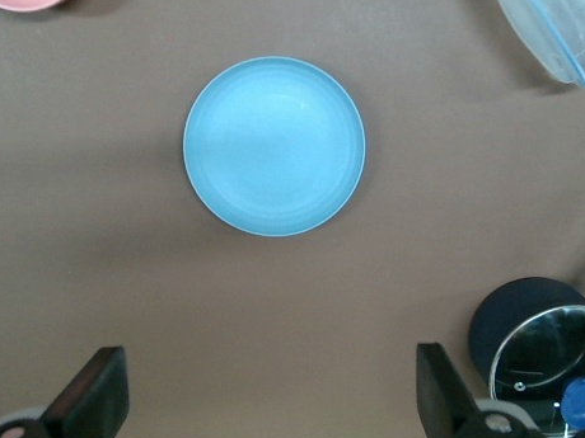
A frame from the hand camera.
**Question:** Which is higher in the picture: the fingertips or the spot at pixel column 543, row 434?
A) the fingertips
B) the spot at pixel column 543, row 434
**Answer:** A

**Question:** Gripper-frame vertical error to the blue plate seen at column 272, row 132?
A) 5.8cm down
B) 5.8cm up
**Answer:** B

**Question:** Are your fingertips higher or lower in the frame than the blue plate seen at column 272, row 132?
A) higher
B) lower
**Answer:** B

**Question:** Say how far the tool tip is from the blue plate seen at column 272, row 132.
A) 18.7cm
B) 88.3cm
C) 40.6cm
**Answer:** C

